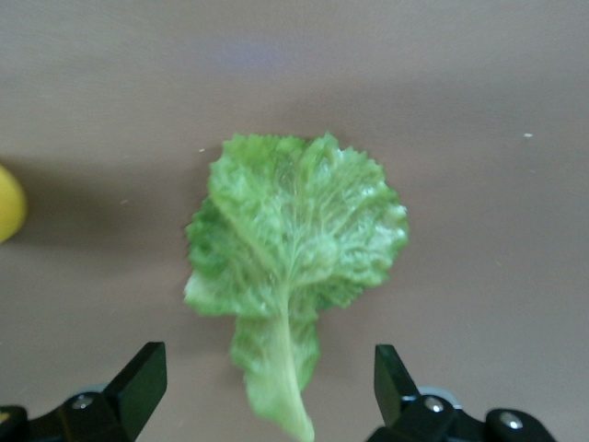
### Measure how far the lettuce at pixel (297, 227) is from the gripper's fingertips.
5.9 cm.

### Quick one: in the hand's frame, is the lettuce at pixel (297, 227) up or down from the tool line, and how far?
5.5 cm up.

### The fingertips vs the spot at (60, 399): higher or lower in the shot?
Higher.

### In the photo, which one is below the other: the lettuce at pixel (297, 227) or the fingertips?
The fingertips.

